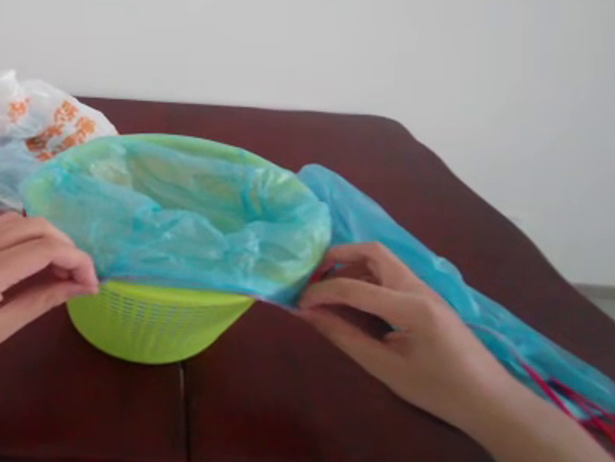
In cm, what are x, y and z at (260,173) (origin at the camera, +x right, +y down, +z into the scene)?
(-3.9, -6.8, 46.2)

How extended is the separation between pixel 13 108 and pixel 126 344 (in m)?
0.400

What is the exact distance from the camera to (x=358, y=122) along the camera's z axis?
1147 mm

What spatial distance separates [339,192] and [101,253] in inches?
19.35

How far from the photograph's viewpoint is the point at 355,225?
0.724m

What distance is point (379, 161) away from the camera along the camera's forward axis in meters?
1.061

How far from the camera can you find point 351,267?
16.86 inches

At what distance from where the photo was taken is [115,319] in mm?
483

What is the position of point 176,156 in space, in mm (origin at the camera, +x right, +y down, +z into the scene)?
(-120, -91, 461)

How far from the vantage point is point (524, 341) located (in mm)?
689

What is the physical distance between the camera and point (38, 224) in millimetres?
295

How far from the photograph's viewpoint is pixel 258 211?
46.4 centimetres

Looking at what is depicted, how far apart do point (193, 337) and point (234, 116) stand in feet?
2.498

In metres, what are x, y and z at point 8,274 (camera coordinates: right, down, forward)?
(-0.172, 0.041, 0.268)

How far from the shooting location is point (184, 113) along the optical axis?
1.116m
